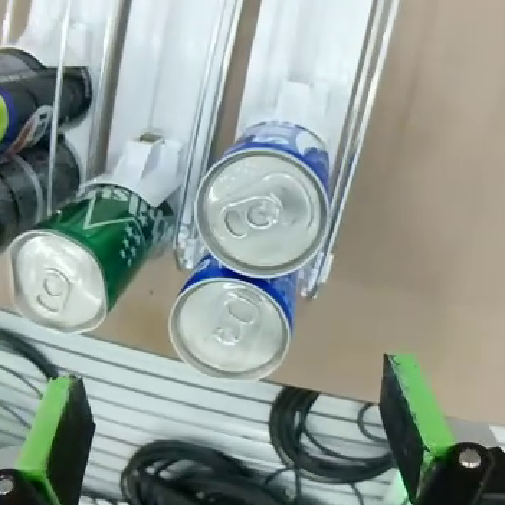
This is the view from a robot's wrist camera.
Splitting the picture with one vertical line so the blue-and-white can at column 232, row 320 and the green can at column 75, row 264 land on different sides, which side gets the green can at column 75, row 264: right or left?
left
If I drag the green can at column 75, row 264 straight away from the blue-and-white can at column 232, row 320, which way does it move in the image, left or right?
left
